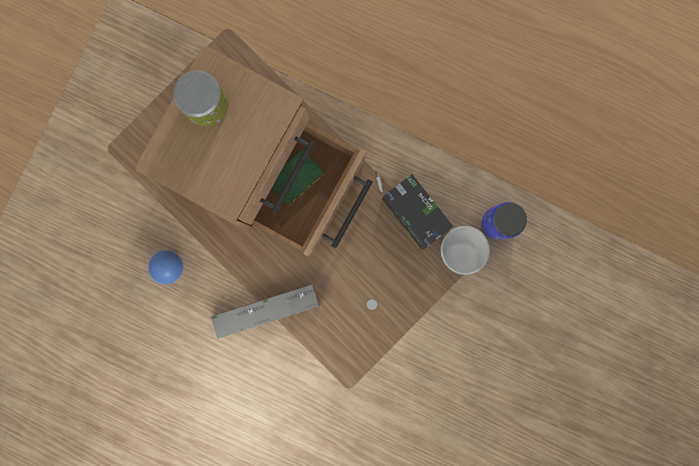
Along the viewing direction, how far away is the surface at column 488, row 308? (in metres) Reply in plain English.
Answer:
1.83 m or so.
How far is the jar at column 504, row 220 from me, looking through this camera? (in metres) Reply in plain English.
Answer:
Somewhere near 1.70 m.
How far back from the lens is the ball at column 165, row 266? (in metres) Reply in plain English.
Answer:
It's 1.77 m away.
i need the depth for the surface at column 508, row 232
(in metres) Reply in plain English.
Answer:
Close to 1.69 m.
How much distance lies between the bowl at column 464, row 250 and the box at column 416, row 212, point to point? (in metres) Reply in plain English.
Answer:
About 0.14 m.
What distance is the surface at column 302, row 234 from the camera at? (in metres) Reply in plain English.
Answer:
It's roughly 1.83 m from the lens.
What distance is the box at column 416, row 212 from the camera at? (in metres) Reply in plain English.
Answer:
About 1.77 m.
